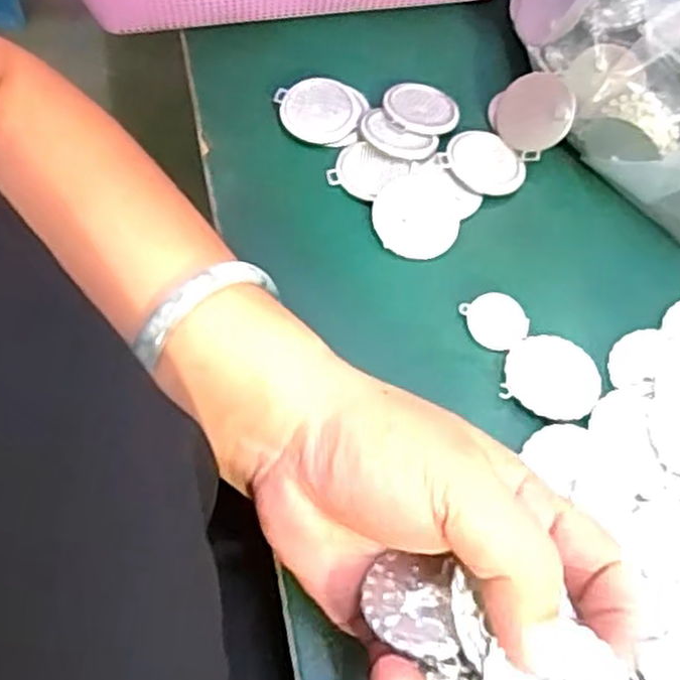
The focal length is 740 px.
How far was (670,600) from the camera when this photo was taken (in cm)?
27.4

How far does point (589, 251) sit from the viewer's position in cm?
35.7

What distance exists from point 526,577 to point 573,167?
0.767ft

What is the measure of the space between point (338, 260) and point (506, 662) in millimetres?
177

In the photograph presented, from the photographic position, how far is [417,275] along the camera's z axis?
0.343 meters

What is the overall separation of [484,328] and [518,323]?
0.015 meters

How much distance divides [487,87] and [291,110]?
0.114 m

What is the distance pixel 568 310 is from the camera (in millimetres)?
342

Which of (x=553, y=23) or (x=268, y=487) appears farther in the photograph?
(x=553, y=23)

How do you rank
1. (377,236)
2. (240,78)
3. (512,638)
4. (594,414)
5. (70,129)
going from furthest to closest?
1. (240,78)
2. (377,236)
3. (594,414)
4. (70,129)
5. (512,638)

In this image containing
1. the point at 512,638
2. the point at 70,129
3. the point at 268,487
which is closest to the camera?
the point at 512,638

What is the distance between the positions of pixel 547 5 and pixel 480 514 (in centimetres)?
29.1

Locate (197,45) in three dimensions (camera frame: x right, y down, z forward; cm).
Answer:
(-8.3, -17.1, 40.0)

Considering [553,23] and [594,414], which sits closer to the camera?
[594,414]

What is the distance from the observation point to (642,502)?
29.5cm

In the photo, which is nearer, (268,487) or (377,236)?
(268,487)

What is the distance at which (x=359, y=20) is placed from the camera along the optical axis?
1.353 ft

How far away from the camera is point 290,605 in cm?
28.6

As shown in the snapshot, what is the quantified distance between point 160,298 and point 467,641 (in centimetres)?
13.5

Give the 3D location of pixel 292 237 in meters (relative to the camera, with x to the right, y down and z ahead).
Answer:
(-0.023, -0.051, 0.348)

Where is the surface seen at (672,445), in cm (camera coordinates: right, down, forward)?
(12.4, 3.5, 30.3)

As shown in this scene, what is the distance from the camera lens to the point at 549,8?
37.7 cm

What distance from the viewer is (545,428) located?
31.2cm
